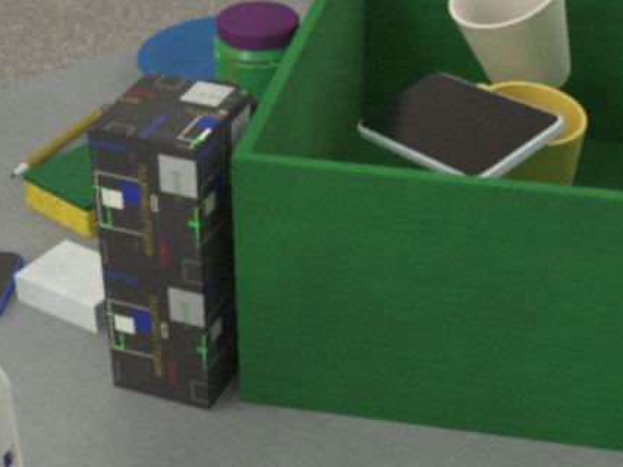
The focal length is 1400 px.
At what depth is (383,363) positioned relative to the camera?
2.661ft

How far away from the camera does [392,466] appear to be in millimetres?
800

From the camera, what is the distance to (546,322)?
0.772 m

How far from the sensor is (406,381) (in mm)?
815

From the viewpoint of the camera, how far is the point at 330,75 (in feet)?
3.233

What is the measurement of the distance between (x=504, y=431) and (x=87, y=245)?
1.126 ft

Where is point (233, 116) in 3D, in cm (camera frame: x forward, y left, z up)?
(78.6, 4.3, 6.5)

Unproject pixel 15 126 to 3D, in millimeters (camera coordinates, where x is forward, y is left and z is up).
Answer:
(1145, 240, 87)

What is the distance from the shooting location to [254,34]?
3.405ft

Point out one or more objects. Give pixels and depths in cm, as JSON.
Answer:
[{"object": "phone", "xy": [461, 128], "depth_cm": 84.8}, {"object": "box", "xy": [66, 286], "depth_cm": 91.5}, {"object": "pen", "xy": [59, 142], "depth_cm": 110.7}]

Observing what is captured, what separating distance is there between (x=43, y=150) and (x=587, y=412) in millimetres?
500

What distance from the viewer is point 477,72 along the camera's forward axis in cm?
111.0

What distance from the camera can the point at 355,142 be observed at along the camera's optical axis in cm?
111.6

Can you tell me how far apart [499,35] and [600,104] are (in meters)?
0.182
